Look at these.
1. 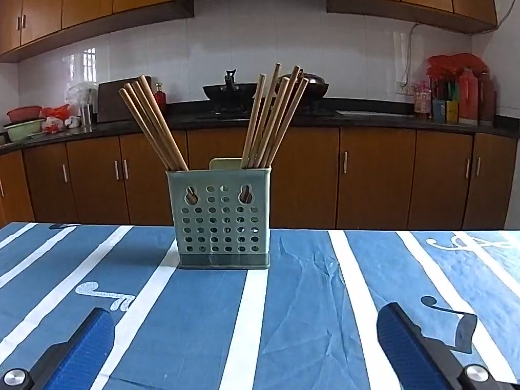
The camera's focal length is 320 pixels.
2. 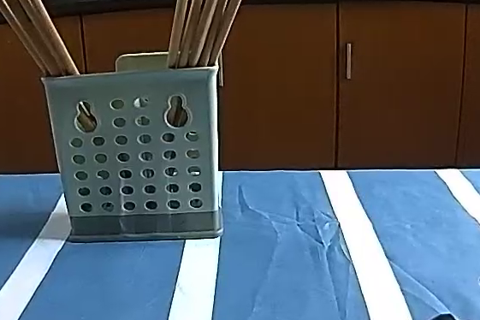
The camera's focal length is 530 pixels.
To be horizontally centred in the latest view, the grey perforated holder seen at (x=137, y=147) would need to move right.
